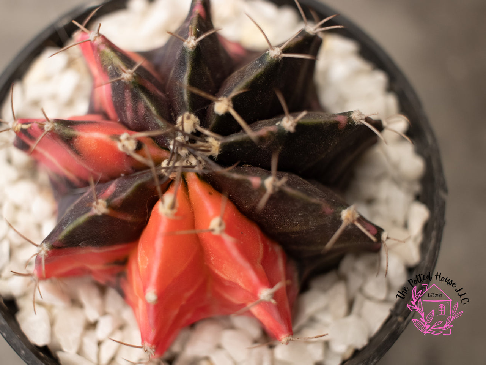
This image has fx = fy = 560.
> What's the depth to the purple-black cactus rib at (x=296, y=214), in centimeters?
7.6 cm.
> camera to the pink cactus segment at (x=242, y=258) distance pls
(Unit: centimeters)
7.5 cm.
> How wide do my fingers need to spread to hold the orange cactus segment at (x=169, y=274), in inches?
0.4 in.
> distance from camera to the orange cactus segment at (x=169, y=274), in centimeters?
7.6 cm.
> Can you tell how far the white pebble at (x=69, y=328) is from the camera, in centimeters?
9.2 cm.
